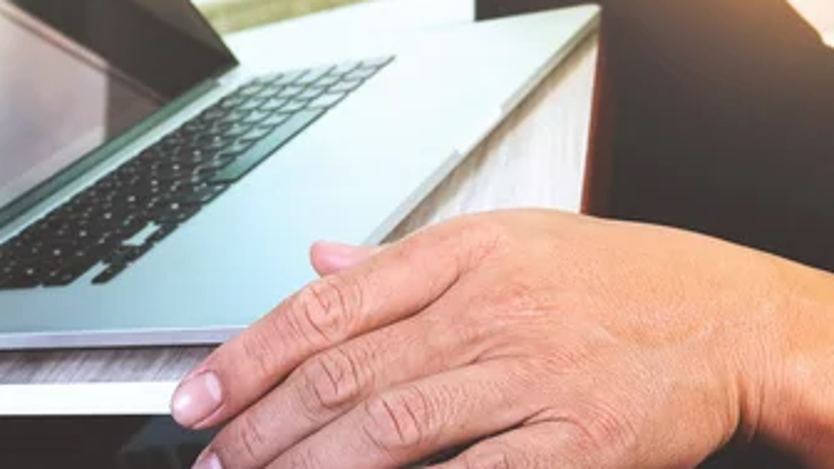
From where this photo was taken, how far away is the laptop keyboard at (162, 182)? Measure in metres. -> ~0.584 m
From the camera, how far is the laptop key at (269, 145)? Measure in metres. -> ~0.596 m
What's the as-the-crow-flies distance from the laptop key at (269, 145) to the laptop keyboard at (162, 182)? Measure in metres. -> ~0.051 m
